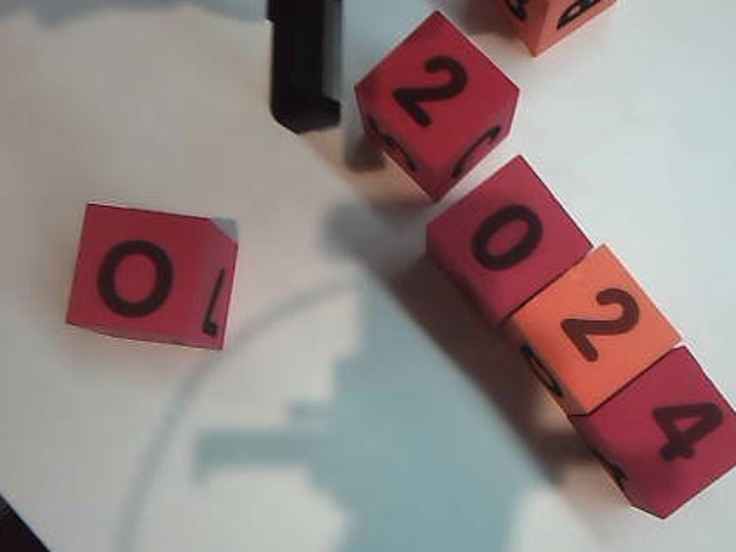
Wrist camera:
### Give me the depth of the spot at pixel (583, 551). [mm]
around 347 mm

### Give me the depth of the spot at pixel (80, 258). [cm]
around 33.6 cm

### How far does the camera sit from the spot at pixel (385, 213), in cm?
around 38.2 cm

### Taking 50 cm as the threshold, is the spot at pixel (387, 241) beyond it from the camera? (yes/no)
no

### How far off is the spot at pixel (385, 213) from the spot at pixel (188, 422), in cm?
around 13.3 cm

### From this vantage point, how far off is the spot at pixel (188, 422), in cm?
around 37.1 cm

